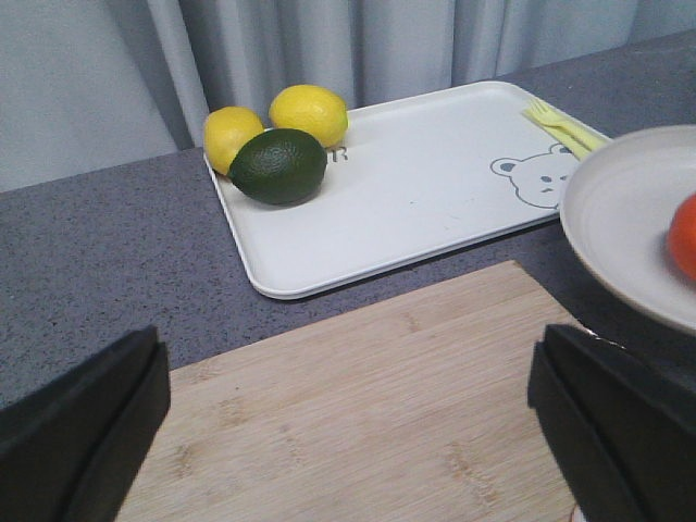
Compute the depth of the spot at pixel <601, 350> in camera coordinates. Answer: 98 mm
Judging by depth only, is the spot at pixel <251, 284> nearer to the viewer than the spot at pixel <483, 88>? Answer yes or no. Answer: Yes
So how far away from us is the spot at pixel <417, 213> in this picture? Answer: 462 mm
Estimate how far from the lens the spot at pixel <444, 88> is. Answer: 683 mm
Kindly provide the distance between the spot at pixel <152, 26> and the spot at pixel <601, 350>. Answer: 543 mm
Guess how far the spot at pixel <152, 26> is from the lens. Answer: 530 mm
